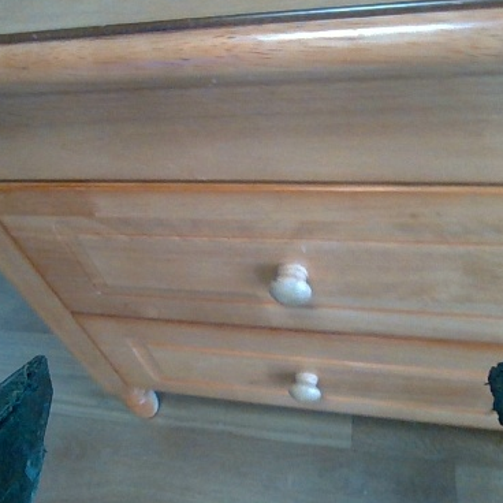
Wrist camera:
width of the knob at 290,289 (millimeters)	21
